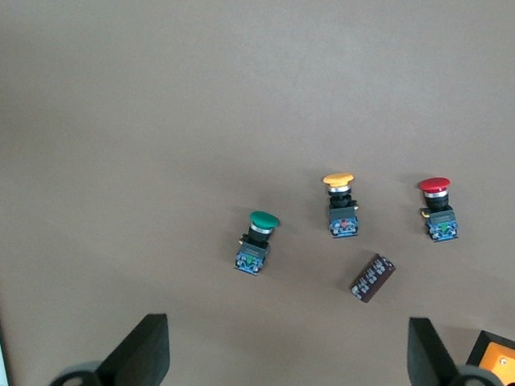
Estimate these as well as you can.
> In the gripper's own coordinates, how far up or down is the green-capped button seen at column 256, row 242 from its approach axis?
The gripper should go 2.5 inches down.
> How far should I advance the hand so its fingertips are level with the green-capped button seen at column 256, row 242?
Still 14.3 inches.
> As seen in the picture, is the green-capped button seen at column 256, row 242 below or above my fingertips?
In the picture, the green-capped button seen at column 256, row 242 is above the fingertips.
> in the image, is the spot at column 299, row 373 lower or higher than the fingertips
In the image, the spot at column 299, row 373 appears lower than the fingertips.
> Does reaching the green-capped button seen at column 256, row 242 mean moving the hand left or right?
left
